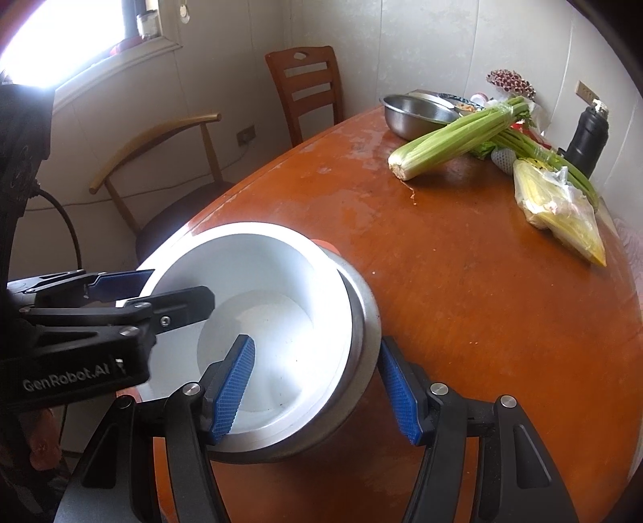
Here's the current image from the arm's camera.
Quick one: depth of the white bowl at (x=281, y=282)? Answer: roughly 13.9 centimetres
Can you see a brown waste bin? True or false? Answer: false
